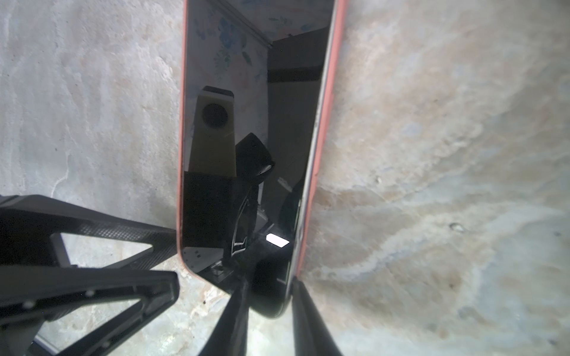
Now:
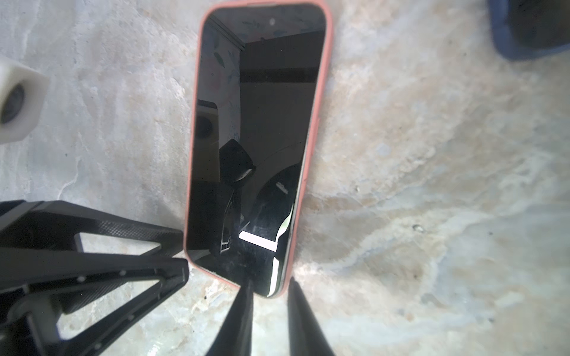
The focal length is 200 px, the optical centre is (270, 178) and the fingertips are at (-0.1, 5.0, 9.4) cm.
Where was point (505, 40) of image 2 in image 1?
out of view
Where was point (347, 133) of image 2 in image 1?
[366, 110]
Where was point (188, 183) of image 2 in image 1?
[180, 176]
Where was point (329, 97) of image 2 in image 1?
[342, 66]
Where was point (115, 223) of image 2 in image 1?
[96, 222]
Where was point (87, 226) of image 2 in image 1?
[70, 225]
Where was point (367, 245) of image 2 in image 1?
[390, 247]
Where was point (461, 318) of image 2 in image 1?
[511, 338]
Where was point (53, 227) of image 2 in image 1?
[25, 227]
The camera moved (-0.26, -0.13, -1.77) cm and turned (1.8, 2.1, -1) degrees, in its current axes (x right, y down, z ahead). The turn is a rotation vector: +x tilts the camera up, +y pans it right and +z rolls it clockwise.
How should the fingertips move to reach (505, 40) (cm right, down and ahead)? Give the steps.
Match in image 1: out of view, so can't triangulate
Depth ≈ 7.8 cm
Right of the camera ≈ 9.2 cm
Down from the camera ≈ -5.0 cm
Offset = (right, down, depth) − fingertips = (9.2, -5.0, 7.8) − (-0.1, 5.0, 9.4) = (9.3, -10.0, -1.6) cm
Would the fingertips close on that exact spot? no
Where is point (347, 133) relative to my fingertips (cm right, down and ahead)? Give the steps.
Match in image 1: (366, 110)
Lens distortion: small
Without the rotation = (366, 110) rotated by (-1.8, -2.1, 1) degrees = (357, 120)
Disparity in y = 120 − 133 = -13 px
Pixels from centre = 120 − 178 = -58 px
Depth = (focal length × move down − pixels from centre × move ahead) ÷ disparity = (200 × (-0.13) − (-58) × (-1.77)) ÷ (-13) = (-26 − 102.66) ÷ (-13) = -128.66 ÷ (-13) = 9.9 cm
Right of the camera ≈ 3.9 cm
Down from the camera ≈ -2.1 cm
Offset = (right, down, depth) − fingertips = (3.9, -2.1, 9.9) − (-0.1, 5.0, 9.4) = (4.0, -7.1, 0.5) cm
Would the fingertips close on that exact spot? no
